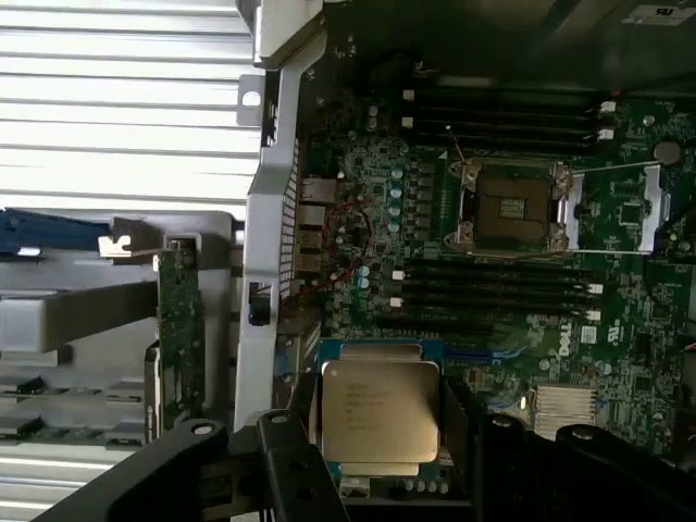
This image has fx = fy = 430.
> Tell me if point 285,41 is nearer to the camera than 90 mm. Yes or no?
no
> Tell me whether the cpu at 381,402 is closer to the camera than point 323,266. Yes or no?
yes
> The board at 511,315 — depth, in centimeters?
Approximately 34.1 cm.
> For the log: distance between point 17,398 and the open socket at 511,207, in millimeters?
That's roughly 430 mm.
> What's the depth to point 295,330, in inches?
9.9 in or so.
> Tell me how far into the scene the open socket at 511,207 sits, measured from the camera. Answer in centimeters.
It's about 33.5 cm away.
